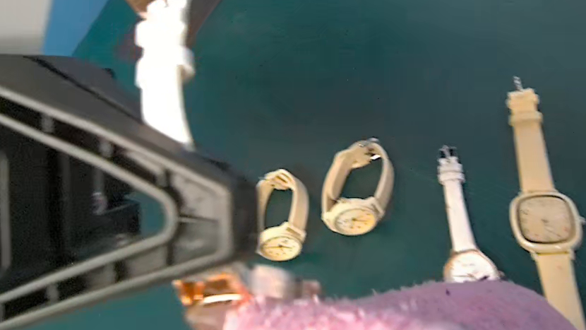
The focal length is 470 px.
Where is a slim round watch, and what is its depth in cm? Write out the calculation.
Pixel: (279, 240)
Edges: (282, 169), (283, 260)
Span in the image = √((283 - 282)² + (260 - 169)²) = 91 px
Real span ≈ 7.1 cm
Distance from the camera = focal length × real span / span in the image = 470 × 7.1 / 91 = 36.7 cm
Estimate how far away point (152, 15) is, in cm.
11.7
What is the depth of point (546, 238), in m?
0.285
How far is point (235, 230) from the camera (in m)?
0.095
